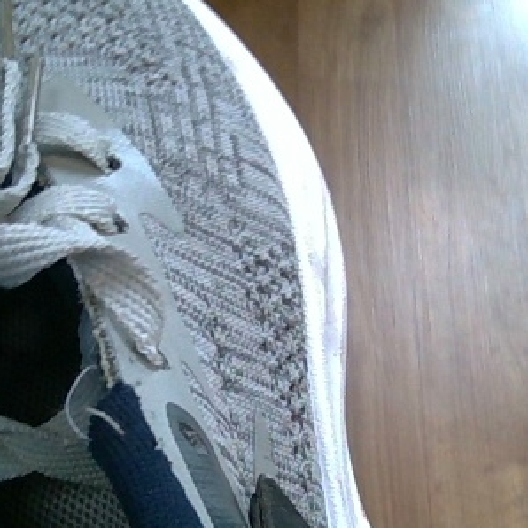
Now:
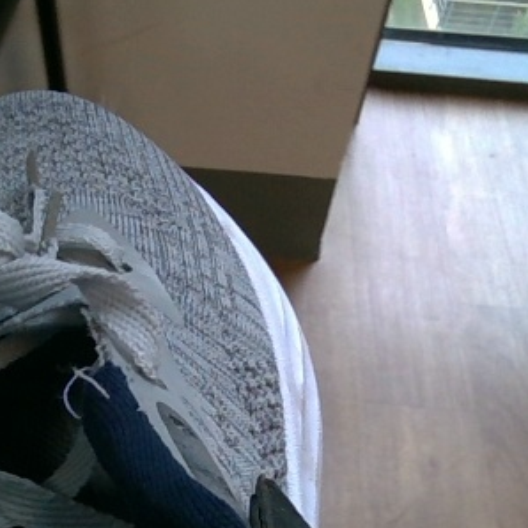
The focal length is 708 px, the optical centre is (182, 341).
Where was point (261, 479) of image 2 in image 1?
on the gripper
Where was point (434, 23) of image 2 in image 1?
out of view
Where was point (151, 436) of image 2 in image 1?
on the gripper
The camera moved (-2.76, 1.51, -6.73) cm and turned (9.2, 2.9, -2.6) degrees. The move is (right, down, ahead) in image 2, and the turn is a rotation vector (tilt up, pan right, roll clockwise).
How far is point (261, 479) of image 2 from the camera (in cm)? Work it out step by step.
In image 1: it moves with the camera, so can't triangulate
Estimated depth ≈ 9.5 cm
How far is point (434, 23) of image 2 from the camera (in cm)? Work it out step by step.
In image 1: out of view, so can't triangulate
Estimated depth ≈ 108.5 cm
